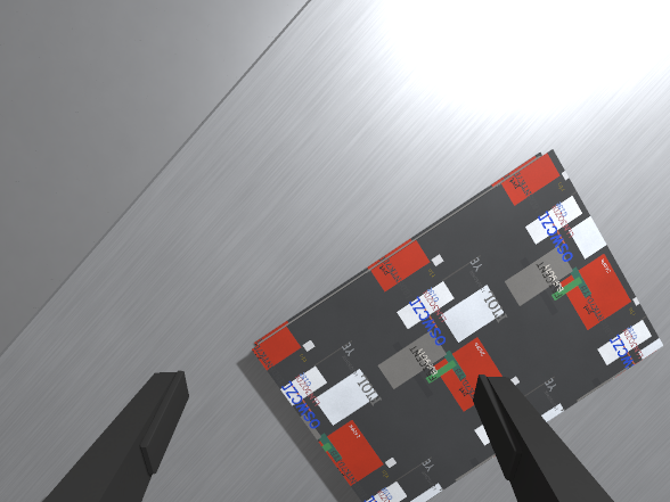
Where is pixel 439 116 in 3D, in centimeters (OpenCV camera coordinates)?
(6.1, -7.9, 23.2)

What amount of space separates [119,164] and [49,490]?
33.20 inches

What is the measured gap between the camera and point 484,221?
0.746 feet

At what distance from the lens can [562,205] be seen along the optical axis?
23.0 centimetres

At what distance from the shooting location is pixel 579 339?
0.240 meters

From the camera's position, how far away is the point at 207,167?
0.733 feet

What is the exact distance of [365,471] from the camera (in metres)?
0.237

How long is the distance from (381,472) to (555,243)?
0.173 m

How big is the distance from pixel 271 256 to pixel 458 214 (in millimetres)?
112

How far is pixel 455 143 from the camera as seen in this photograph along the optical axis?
23.4cm

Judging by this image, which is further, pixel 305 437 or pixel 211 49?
pixel 211 49

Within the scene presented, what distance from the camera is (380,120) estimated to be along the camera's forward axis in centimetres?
22.9

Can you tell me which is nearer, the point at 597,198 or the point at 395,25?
the point at 395,25

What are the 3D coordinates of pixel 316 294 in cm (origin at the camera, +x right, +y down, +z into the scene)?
(-1.2, 2.6, 23.6)

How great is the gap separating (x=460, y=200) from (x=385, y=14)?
116 millimetres

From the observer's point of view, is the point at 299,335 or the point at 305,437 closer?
the point at 299,335

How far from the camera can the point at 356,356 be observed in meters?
0.229

